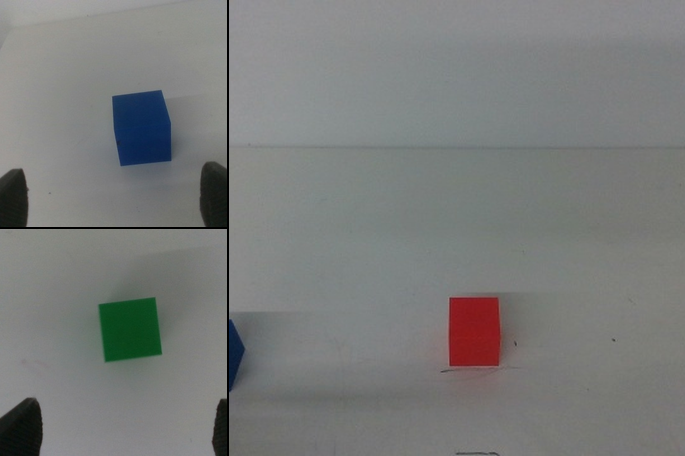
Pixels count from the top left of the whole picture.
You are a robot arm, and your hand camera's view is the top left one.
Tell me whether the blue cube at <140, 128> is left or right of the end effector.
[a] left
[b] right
[b] right
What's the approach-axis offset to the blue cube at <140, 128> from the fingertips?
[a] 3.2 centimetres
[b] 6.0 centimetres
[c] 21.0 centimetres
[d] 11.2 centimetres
[d] 11.2 centimetres
